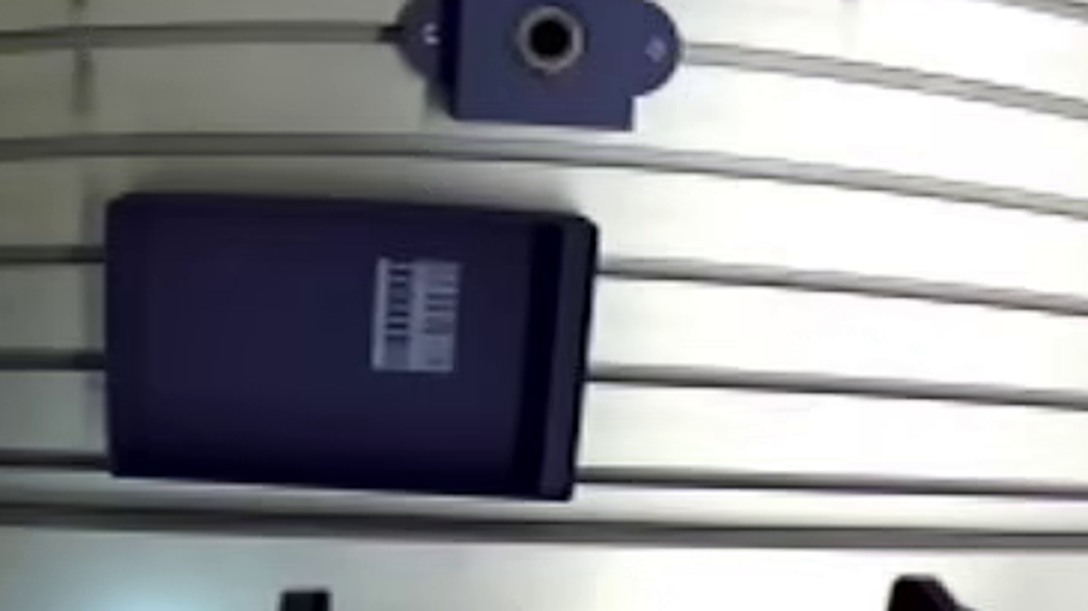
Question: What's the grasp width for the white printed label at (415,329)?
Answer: ~1.5 in.

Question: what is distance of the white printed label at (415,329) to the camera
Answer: ~20.0 in.

